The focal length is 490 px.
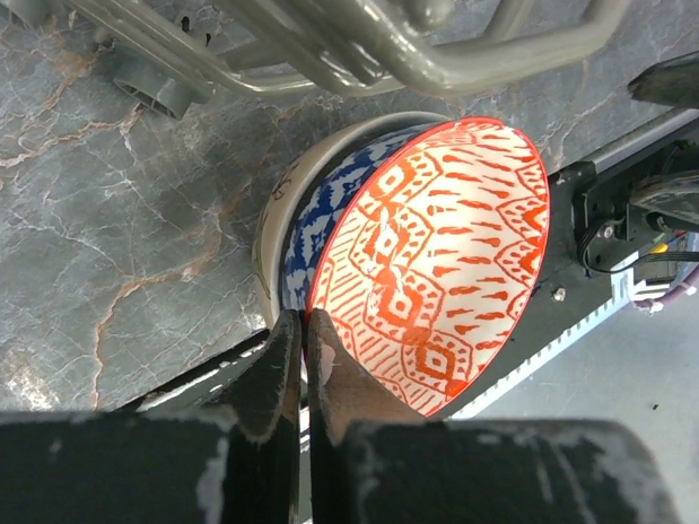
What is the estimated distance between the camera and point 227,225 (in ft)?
0.704

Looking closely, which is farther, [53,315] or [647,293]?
[647,293]

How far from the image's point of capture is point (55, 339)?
0.186 metres

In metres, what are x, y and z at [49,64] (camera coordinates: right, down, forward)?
(-0.107, -0.070, 0.165)

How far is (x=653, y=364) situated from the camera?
1.496ft

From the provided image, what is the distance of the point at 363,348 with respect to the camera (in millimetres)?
208

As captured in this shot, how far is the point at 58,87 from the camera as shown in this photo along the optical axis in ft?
0.550

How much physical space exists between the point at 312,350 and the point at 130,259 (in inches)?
4.68

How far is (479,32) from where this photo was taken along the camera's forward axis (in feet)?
0.875

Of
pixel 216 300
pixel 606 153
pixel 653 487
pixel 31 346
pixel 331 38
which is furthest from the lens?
pixel 606 153

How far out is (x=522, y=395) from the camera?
35.9 centimetres

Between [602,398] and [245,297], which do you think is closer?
[245,297]

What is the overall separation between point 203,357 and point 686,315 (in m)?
0.449

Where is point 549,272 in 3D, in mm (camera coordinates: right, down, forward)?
(134, 7, 341)

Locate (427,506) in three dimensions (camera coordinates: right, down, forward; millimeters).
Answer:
(5, 15, 30)

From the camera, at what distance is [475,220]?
0.207 meters

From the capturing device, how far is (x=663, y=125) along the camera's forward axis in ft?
1.256

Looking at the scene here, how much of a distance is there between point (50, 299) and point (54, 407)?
4.6 cm

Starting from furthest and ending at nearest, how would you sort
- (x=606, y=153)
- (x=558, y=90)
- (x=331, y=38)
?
(x=606, y=153), (x=558, y=90), (x=331, y=38)

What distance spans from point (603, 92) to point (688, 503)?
19.79 inches

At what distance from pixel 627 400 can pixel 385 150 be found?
16.20 inches

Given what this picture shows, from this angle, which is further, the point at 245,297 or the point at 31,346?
the point at 245,297

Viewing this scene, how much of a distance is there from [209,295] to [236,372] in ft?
0.138
